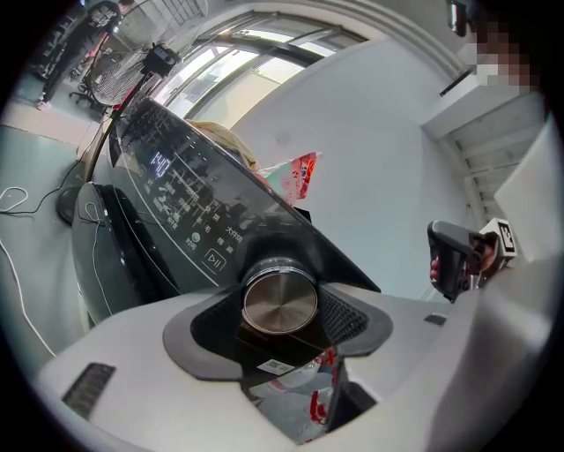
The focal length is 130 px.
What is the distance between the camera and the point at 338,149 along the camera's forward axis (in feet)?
2.68

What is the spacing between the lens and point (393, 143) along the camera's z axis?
770 millimetres

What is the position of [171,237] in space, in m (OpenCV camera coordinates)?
(-0.112, 0.015, 0.114)

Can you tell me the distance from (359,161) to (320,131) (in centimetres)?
34.9

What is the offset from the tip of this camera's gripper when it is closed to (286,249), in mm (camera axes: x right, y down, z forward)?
(-2, -29, 7)

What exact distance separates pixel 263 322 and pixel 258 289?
34mm

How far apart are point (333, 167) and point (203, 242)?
3.024 ft

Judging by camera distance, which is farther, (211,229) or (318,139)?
(318,139)

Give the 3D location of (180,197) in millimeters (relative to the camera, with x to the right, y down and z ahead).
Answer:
(-93, -23, 106)

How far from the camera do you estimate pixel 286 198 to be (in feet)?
1.15

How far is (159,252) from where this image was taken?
113 millimetres

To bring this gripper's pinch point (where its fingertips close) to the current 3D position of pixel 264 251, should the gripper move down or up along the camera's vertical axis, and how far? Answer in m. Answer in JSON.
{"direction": "up", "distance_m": 0.028}

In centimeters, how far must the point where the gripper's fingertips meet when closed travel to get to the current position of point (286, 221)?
5.5

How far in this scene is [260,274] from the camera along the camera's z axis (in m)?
0.10

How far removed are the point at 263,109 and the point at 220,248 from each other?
1.15m

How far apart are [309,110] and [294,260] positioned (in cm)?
114.2

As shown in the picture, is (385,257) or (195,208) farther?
(385,257)

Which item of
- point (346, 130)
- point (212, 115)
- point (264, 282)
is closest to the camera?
point (264, 282)

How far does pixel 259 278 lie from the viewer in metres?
0.10

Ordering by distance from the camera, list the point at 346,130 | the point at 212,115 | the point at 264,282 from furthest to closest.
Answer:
the point at 212,115
the point at 346,130
the point at 264,282

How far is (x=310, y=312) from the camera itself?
0.10m

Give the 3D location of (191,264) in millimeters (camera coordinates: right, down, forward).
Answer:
(-87, 41, 113)

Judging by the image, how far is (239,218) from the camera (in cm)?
11.6

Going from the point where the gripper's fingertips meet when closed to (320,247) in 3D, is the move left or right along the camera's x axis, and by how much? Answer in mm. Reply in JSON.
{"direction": "right", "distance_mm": 29}

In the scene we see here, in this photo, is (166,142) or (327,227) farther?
(327,227)

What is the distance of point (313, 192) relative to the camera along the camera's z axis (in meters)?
0.85

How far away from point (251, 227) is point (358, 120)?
1.21 m
